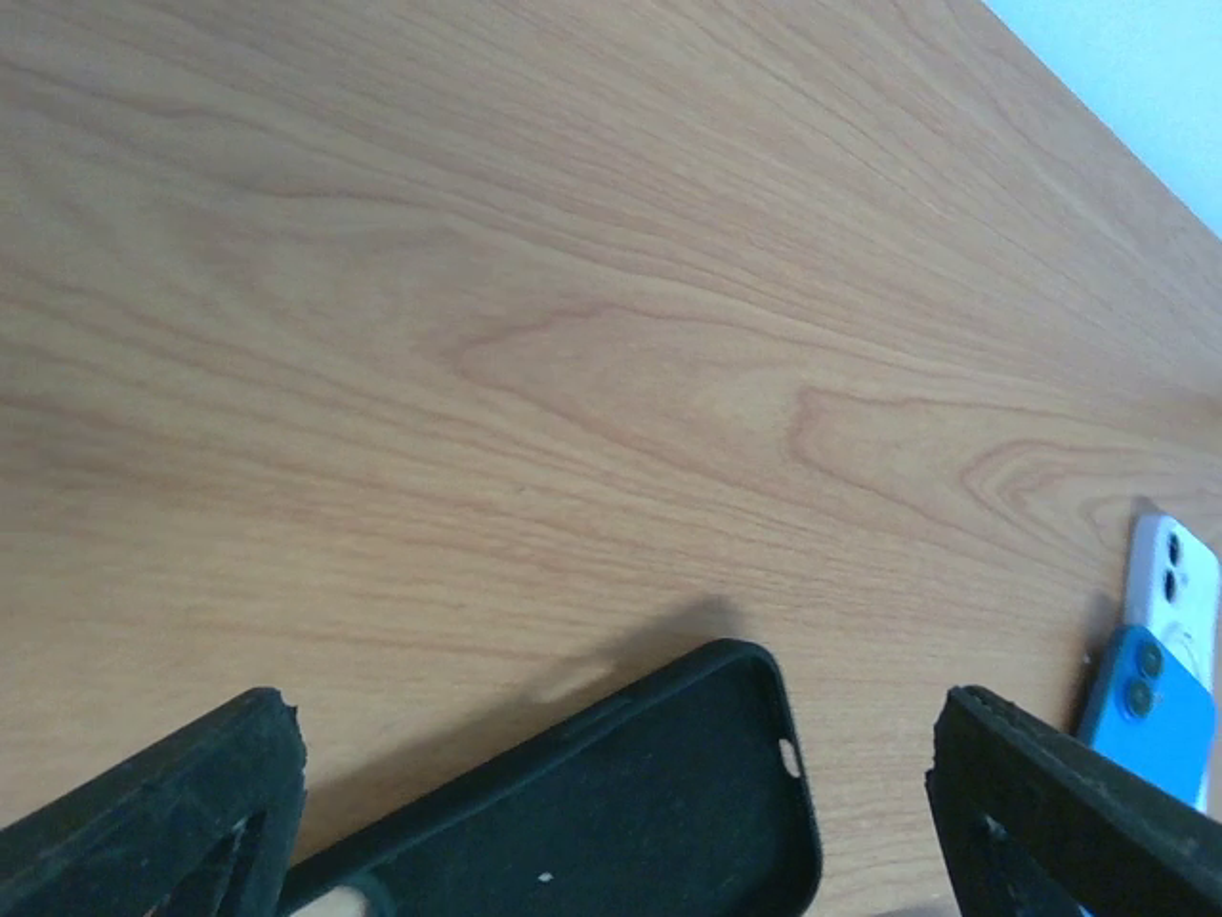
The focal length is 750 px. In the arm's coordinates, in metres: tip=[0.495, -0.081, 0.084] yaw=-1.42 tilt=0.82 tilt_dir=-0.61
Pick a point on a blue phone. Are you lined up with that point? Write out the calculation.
Blue phone: pixel (1152, 715)
Spot straight below the gripper: (414, 668)
Gap right in the image: about 0.311 m
Gap up in the image: about -0.044 m
Image right, in the arm's axes = (cos(yaw), sin(yaw)) = (cos(-1.42), sin(-1.42)) = (0.150, -0.989)
Image up, in the arm's axes = (-sin(yaw), cos(yaw)) = (0.989, 0.150)
Move = gap right * image right + gap up * image up = 0.311 * (0.150, -0.989) + (-0.044) * (0.989, 0.150) = (0.003, -0.314) m
Target = tip + move = (0.495, -0.081) + (0.003, -0.314) = (0.498, -0.395) m
Length of the move = sqrt(0.003^2 + (-0.314)^2) = 0.314 m
Lined up (within 0.02 m)? 0.314 >= 0.02, so no
